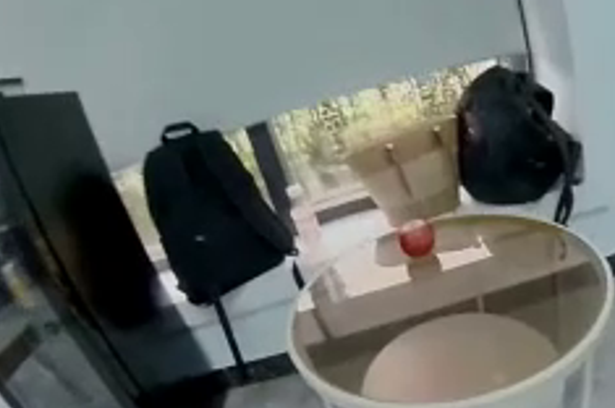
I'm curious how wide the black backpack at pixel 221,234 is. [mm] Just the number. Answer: 310
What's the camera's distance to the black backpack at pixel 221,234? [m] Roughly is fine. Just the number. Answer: 1.09
